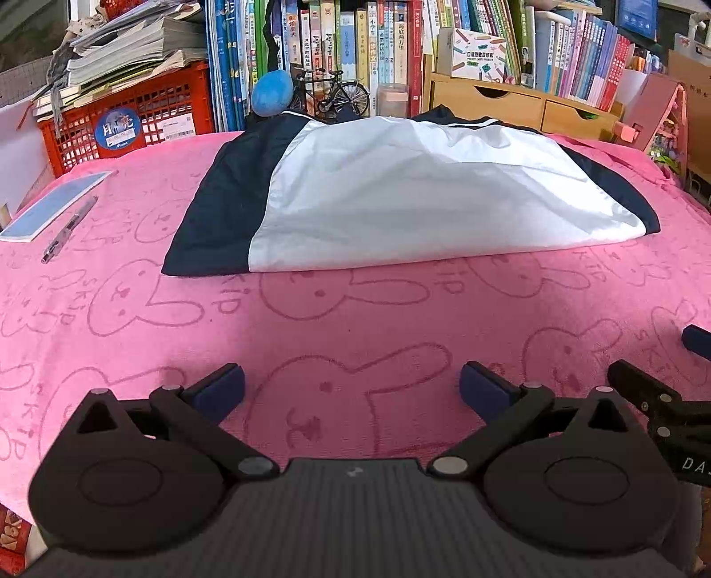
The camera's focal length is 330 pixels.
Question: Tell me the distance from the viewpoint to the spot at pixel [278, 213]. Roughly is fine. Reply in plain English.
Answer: The depth is 23 cm.

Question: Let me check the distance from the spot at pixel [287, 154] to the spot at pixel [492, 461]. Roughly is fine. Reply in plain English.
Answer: 27 cm or so.

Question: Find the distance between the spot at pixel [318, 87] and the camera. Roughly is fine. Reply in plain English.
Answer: Somewhere near 48 cm.

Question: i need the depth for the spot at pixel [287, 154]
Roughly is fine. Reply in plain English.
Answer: Estimated at 27 cm.

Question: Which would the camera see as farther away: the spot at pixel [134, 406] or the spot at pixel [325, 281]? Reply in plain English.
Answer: The spot at pixel [325, 281] lies farther out.

